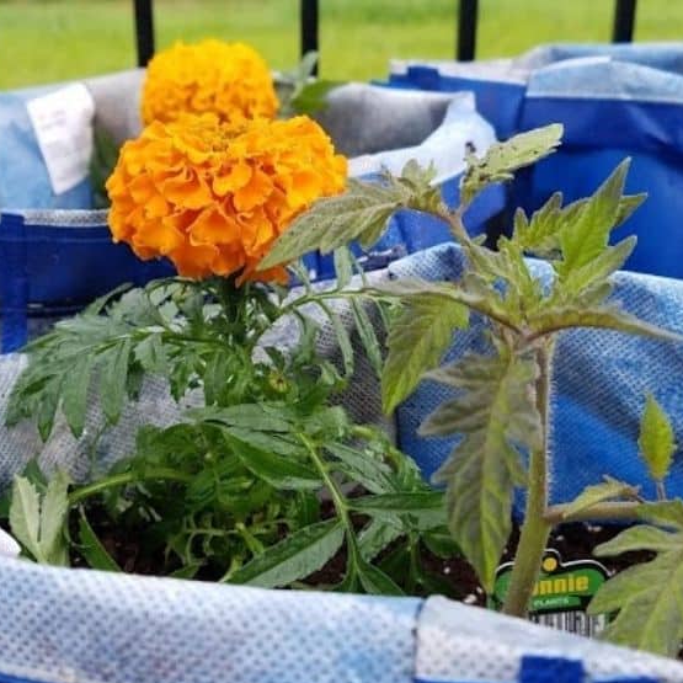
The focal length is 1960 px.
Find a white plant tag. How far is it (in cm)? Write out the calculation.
Location: (64, 133)
Opposite edges: (63, 87), (67, 191)
Size in the image = √((67 - 63)² + (191 - 87)²) = 104 px
Real size ≈ 6.9 cm
Depth = focal length · real size / size in the image = 1960 · 6.9 / 104 = 130.0 cm
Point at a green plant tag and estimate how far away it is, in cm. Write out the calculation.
Location: (559, 593)
Opposite edges: (495, 582), (603, 615)
Size in the image = √((603 - 495)² + (615 - 582)²) = 113 px
Real size ≈ 5.4 cm
Depth = focal length · real size / size in the image = 1960 · 5.4 / 113 = 93.7 cm
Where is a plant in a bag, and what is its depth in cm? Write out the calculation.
Location: (223, 387)
Opposite edges: (186, 117), (249, 582)
Size in the image = √((249 - 186)² + (582 - 117)²) = 469 px
Real size ≈ 22.0 cm
Depth = focal length · real size / size in the image = 1960 · 22.0 / 469 = 91.9 cm
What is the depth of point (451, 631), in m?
0.70
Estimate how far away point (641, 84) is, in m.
1.23
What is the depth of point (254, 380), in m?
0.91
